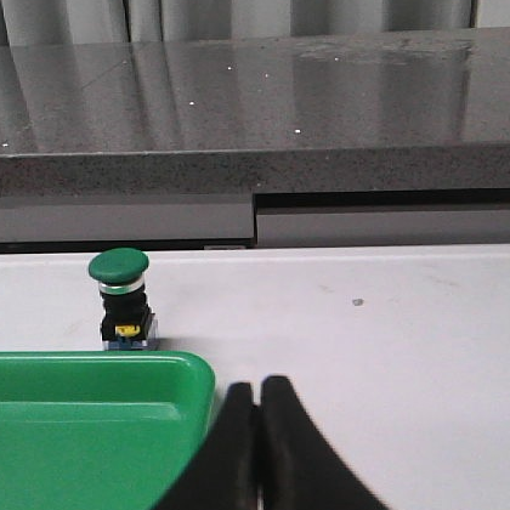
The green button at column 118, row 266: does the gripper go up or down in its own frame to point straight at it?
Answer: In gripper coordinates, pointing straight at the green button at column 118, row 266 requires the gripper to move down.
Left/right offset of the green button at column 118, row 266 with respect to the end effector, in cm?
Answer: For the green button at column 118, row 266: 9.0 centimeters to the left.
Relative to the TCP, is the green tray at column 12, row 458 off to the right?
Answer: Nope
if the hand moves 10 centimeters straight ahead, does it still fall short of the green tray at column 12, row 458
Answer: Yep
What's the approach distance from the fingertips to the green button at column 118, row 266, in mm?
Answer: About 253 millimeters, forward only.
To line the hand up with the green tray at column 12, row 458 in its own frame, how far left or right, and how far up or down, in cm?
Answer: To center the green tray at column 12, row 458 on the tool axis, the gripper moves 14.0 centimeters to the left and 15.2 centimeters down.
